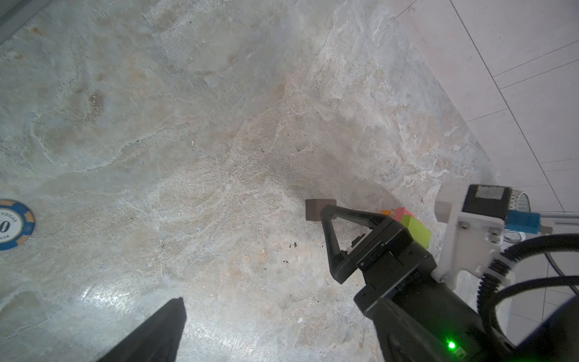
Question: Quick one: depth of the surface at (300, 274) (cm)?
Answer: 30.2 centimetres

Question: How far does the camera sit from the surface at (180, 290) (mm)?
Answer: 232 millimetres

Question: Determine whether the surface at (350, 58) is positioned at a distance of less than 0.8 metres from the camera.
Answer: yes

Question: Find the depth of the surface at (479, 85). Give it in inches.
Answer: 19.3 inches

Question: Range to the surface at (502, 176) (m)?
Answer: 0.645 metres

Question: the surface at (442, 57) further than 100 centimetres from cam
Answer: no

